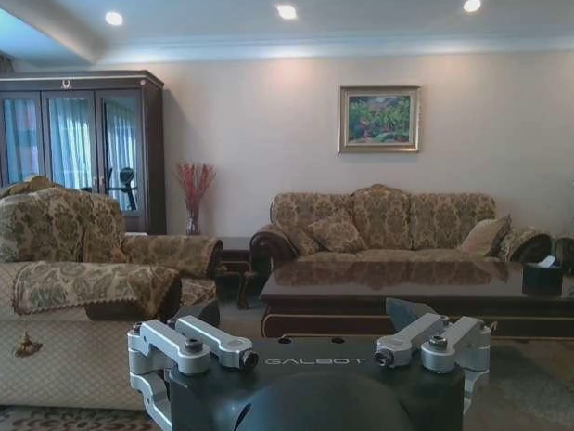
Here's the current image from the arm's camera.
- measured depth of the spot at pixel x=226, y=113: 355 centimetres.
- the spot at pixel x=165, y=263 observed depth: 217 centimetres.
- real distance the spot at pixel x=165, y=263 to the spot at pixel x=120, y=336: 76 centimetres.
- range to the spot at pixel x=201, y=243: 225 centimetres.
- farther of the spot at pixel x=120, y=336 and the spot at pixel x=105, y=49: The spot at pixel x=105, y=49.
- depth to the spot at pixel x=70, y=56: 336 centimetres.
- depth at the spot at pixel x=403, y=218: 325 centimetres.
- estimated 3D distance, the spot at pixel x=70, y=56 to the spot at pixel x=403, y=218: 340 centimetres.
